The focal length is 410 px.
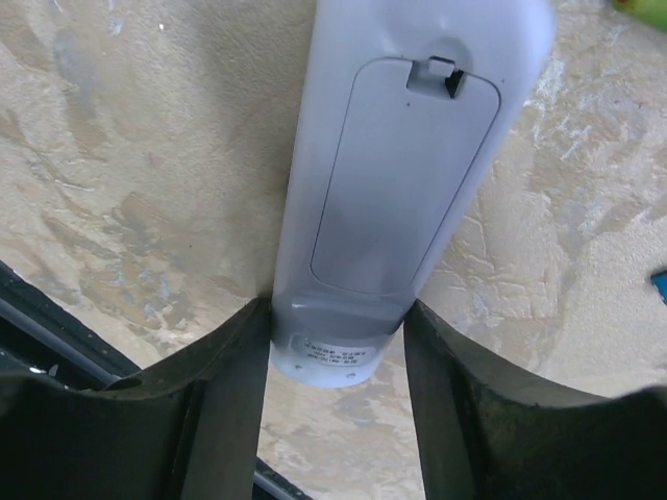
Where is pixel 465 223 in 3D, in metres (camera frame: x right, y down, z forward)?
(0.037, -0.010, 0.124)

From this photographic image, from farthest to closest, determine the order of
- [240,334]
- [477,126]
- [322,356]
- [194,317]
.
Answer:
[194,317] > [322,356] > [240,334] > [477,126]

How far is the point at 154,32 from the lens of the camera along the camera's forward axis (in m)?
0.088

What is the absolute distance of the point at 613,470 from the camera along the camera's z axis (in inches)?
1.51

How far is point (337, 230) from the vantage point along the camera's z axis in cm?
10.1

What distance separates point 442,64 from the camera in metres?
0.074

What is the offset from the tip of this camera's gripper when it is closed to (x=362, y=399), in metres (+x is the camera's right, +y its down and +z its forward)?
(0.011, 0.053, 0.052)

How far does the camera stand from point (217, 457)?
78mm

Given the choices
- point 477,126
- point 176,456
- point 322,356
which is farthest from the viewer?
point 322,356

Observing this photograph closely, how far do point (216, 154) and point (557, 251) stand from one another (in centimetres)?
10.8

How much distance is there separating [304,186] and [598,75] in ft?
0.237

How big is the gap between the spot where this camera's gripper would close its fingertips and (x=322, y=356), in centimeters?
2.2

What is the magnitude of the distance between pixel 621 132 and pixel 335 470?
0.252 m

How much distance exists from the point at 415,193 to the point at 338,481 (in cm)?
25.8

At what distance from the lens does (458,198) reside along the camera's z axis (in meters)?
0.095

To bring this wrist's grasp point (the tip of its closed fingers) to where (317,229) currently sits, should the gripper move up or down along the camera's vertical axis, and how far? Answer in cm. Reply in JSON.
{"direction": "up", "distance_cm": 2.4}

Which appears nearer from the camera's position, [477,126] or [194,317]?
[477,126]

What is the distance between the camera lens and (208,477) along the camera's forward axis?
0.244 feet

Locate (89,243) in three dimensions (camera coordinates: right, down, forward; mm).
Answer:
(-82, -4, 132)

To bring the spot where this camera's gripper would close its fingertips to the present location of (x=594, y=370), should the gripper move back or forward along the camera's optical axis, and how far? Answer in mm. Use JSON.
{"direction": "forward", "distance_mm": 31}

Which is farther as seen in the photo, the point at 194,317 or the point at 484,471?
the point at 194,317

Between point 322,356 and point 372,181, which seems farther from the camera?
point 322,356

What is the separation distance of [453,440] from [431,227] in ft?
0.157

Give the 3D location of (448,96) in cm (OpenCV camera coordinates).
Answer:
(2.1, -3.1, 7.9)

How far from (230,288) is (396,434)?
14.1 cm

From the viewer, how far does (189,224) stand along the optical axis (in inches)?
4.95

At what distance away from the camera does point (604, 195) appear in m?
0.116
